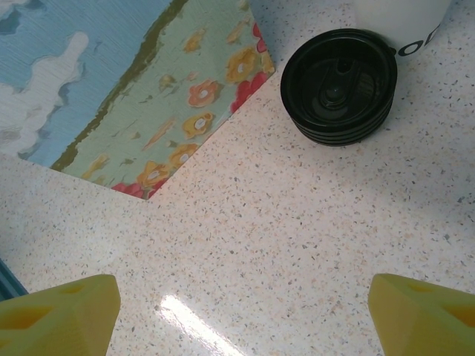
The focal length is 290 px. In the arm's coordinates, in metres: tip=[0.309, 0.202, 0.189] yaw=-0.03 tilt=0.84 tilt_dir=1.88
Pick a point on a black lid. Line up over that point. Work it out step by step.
Black lid: at (340, 77)
Going straight down, the gripper lands at: (314, 279)
Offset right in the image: about 0.042 m
Offset up in the image: about 0.164 m
Image right, in the arm's axes = (cos(yaw), sin(yaw)) = (cos(-0.03), sin(-0.03)) = (1.000, -0.030)
Image up, in the arm's axes = (-sin(yaw), cos(yaw)) = (0.030, 1.000)
Move = offset right * image right + offset up * image up = 0.042 * (1.000, -0.030) + 0.164 * (0.030, 1.000) = (0.047, 0.163) m
Target = tip + move = (0.309, 0.202) + (0.047, 0.163) = (0.356, 0.365) m
Distance to move = sqrt(0.047^2 + 0.163^2) = 0.170 m
Lined up to begin with (within 0.02 m)? 0.170 >= 0.02, so no
